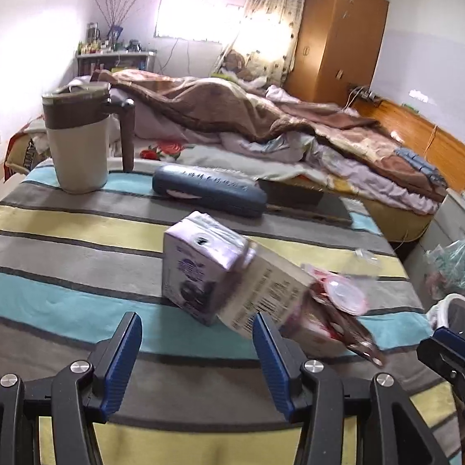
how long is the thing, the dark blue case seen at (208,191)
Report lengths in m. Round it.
It measures roughly 0.15 m.
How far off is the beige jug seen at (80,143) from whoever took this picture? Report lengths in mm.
I'd say 253 mm.
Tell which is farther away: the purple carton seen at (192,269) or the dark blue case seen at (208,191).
The dark blue case, I'd say.
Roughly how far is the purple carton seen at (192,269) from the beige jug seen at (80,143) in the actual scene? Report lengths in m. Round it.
Straight line: 0.21 m.
